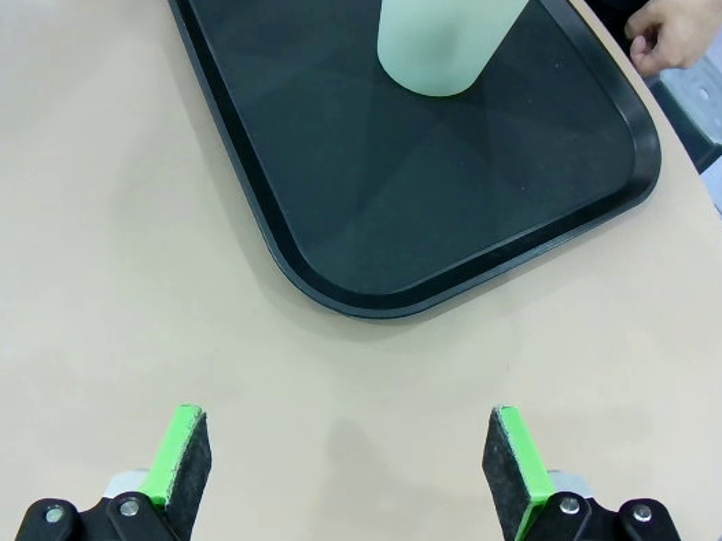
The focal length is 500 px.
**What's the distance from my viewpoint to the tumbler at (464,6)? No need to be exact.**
approximately 20 centimetres

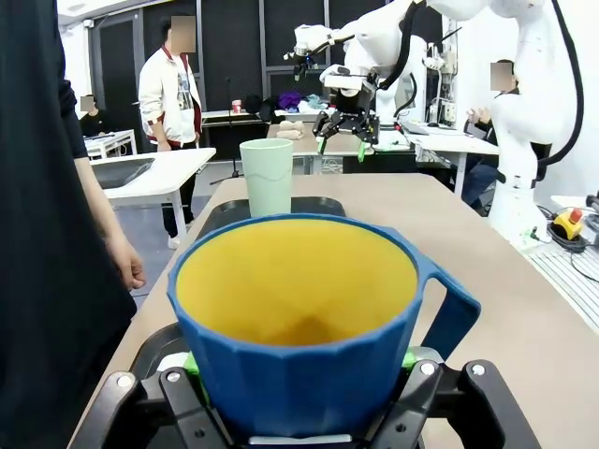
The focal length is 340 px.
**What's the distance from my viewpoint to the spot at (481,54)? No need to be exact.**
approximately 342 centimetres

